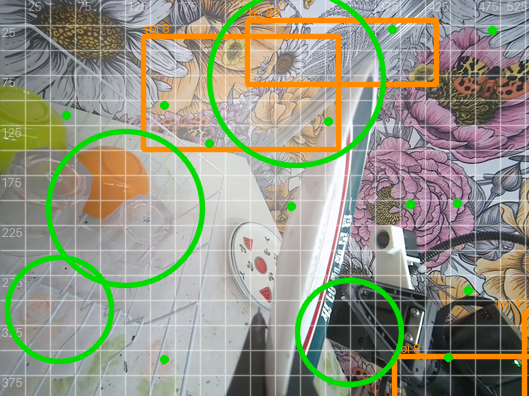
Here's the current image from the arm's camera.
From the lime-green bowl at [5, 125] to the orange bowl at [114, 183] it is 11.9 cm.
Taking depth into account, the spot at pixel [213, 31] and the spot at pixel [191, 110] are 18.7 cm apart.
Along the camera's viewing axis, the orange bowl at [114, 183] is 33.4 cm out.
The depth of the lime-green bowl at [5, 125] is 27.3 cm.
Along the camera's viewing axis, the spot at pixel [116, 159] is 35.2 cm out.
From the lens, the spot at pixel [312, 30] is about 54.2 cm away.
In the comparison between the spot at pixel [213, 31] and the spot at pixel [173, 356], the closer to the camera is the spot at pixel [173, 356].
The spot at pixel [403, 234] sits 27.4 cm from the camera.
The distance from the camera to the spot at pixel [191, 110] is 58.7 cm.
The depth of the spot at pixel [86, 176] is 27.3 cm.
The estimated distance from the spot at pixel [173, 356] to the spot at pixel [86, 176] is 25.8 cm.
